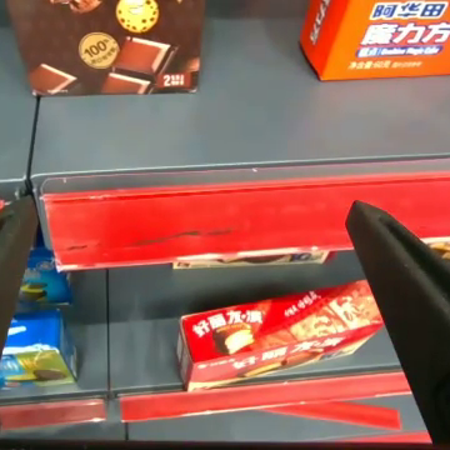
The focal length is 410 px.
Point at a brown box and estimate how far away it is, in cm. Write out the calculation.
Location: (101, 45)
Edge pixels: (19, 47), (200, 47)
Size in the image = 200 - 19 = 181 px
True size: about 9.0 cm
Distance = focal length * true size / size in the image = 410 * 9.0 / 181 = 20.4 cm
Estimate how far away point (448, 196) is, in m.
0.20
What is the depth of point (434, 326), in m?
0.08
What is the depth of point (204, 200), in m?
0.19
